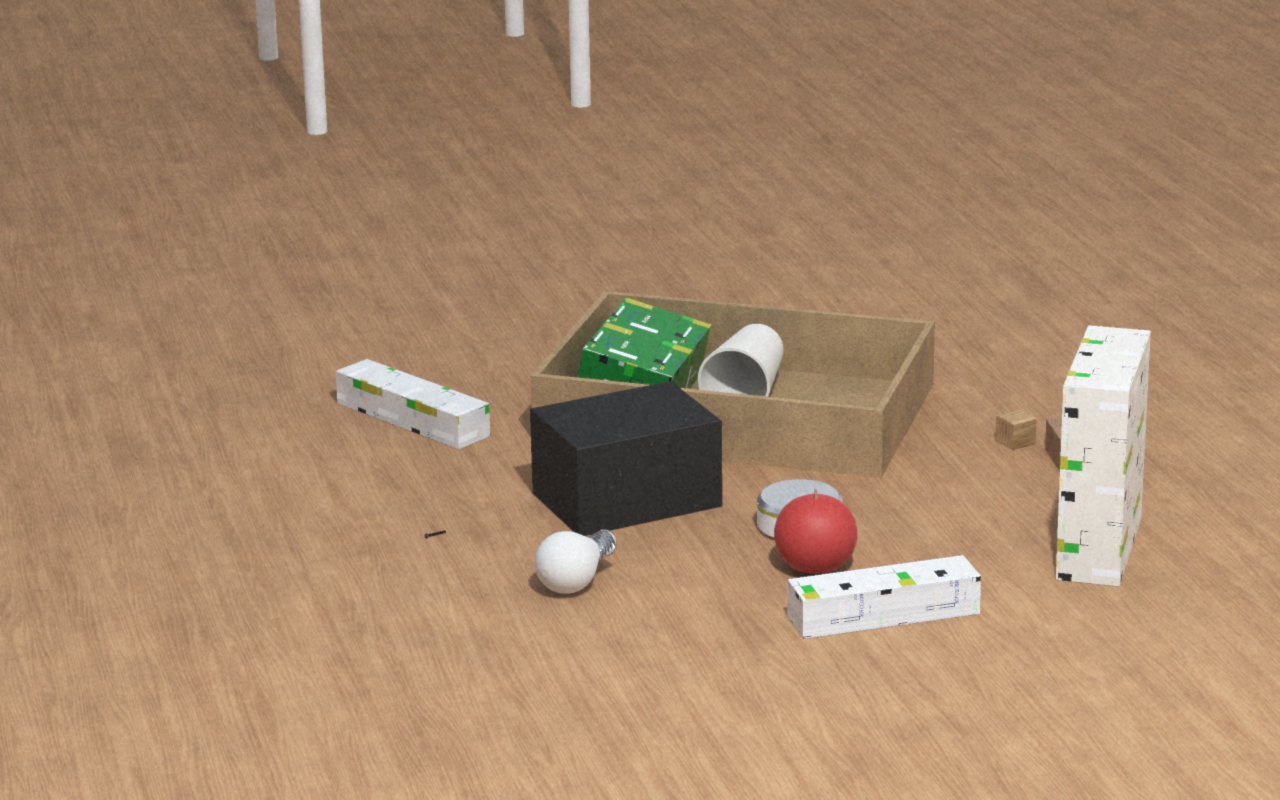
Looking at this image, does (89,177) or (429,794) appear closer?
(429,794)

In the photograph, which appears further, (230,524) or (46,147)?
(46,147)

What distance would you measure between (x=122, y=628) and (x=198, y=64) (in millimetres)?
1859

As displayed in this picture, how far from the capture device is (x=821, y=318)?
135.69 inches

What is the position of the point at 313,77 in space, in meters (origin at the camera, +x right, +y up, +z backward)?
(-0.449, 0.443, -4.281)

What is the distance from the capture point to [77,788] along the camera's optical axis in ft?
8.700

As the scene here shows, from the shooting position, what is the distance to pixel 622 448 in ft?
10.109

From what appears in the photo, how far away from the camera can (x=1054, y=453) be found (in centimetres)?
323.9

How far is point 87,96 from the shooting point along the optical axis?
4.496m

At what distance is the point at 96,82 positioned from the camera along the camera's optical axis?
4.560 m

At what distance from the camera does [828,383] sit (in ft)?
11.306

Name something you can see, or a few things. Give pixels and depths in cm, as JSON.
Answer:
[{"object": "box", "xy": [413, 403], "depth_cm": 333.1}]

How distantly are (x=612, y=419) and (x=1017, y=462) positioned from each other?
441 mm

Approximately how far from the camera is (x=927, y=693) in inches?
109.59

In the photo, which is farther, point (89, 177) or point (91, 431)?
point (89, 177)

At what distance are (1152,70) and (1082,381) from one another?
170.8 cm

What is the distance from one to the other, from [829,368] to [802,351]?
35 millimetres

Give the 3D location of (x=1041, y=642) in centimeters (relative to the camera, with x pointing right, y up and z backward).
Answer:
(37.0, -22.3, -287.1)
